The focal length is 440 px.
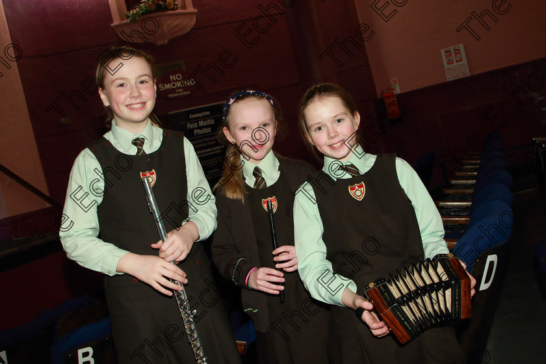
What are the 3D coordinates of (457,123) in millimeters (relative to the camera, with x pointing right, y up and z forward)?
(2422, 762, 5707)

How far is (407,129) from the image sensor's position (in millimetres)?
5855

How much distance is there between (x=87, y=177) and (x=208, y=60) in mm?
4326

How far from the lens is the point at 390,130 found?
5.95 metres

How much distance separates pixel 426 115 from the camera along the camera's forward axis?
5785 millimetres

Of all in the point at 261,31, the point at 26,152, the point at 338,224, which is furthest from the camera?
the point at 261,31

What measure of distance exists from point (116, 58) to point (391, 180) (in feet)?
3.18

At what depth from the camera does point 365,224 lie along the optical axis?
135 cm

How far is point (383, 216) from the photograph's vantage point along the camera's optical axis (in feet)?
4.43

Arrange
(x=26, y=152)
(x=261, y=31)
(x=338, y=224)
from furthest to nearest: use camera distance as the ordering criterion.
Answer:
(x=261, y=31) → (x=26, y=152) → (x=338, y=224)

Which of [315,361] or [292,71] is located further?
[292,71]

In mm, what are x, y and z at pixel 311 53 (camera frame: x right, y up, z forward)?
(470, 1586, 5383)

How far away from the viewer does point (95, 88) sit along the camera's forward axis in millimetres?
5023

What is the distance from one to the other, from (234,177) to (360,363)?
0.78 meters

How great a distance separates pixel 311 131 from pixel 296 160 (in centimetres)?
22

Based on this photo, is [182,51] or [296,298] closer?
[296,298]

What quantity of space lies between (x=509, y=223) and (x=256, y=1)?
4850 millimetres

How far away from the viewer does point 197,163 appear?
1560mm

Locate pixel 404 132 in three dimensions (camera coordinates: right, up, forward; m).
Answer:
(1.77, 0.67, 5.88)

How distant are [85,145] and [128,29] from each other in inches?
55.5

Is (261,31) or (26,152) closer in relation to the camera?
(26,152)

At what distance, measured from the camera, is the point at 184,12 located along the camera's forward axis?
5.04 m

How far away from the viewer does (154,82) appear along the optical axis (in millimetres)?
1558
